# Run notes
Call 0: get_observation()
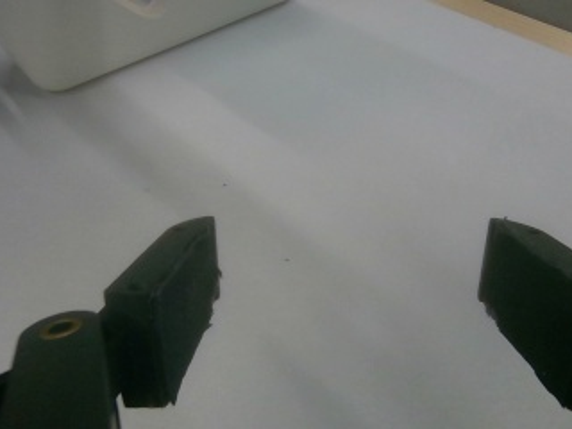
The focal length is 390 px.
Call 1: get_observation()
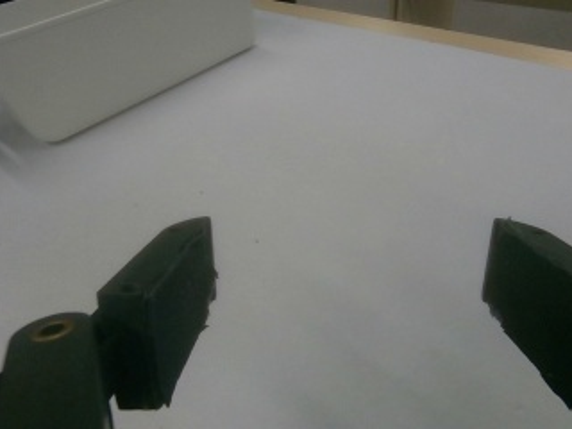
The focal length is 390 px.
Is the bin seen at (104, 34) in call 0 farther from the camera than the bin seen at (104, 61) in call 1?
No.
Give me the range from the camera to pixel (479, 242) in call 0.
21.7 centimetres.
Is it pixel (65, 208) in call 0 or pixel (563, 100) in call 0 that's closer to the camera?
Pixel (65, 208) in call 0.
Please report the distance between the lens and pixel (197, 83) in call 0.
31.9 centimetres.
